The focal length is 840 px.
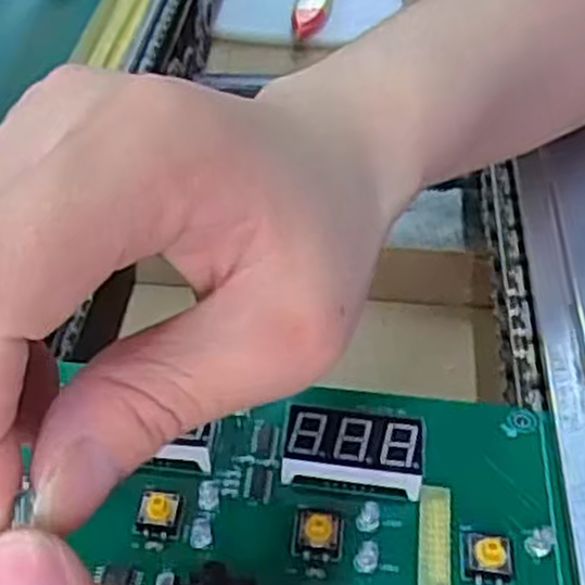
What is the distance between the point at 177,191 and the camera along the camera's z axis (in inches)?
4.98

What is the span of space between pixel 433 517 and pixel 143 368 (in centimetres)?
12.3

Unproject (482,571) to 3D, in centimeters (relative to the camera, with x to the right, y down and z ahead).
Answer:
(4.8, 7.1, 22.1)

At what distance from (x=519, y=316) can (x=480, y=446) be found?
2.41 inches

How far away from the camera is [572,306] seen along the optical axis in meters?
0.287

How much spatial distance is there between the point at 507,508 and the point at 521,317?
8.0 cm

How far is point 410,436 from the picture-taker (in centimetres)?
23.9

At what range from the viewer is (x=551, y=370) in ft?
0.875

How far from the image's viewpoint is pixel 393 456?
0.234 metres

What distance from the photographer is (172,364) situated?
0.141 meters

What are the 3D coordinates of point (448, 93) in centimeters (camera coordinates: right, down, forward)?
(3.7, -4.8, 21.2)

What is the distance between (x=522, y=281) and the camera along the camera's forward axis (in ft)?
1.004

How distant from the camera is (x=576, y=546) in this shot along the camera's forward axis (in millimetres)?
224

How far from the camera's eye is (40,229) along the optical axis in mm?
116

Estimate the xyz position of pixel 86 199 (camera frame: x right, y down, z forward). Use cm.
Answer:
(-3.0, -1.4, 11.9)

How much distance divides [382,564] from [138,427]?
0.109 metres

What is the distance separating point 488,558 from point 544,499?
2.7cm
